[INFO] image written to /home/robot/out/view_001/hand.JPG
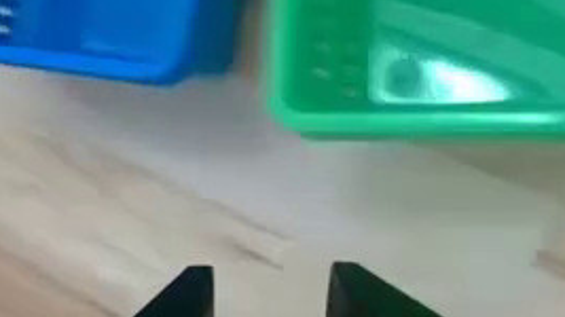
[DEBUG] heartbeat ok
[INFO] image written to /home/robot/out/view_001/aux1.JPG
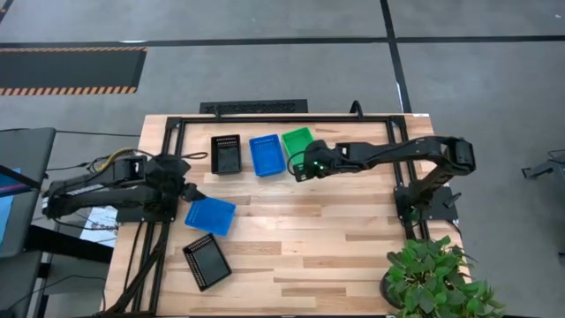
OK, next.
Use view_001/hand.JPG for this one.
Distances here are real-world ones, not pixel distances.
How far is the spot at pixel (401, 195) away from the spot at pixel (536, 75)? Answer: About 0.054 meters
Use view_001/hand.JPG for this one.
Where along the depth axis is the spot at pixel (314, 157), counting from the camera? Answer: About 0.235 meters
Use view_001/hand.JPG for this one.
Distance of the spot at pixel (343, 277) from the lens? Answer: About 0.100 meters
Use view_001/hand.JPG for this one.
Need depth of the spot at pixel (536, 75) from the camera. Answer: About 0.217 meters
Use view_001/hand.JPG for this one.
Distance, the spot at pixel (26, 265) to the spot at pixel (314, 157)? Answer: About 0.122 meters
